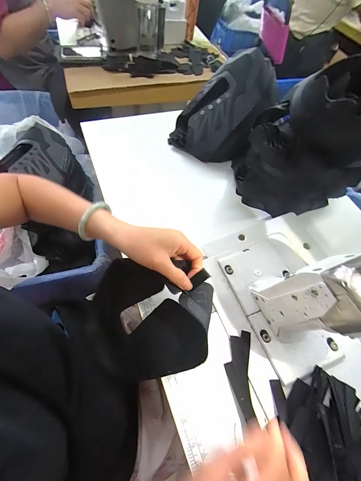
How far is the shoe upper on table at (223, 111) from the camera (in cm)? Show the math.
Endpoints: (260, 48), (184, 151)
Actual span: about 27.8 cm
Span in pixels = sqrt((260 - 184)^2 + (151 - 48)^2) = 128 px
Focal length: about 200 px
Depth = focal length * actual span / span in pixels = 200 * 27.8 / 128 = 43.4 cm
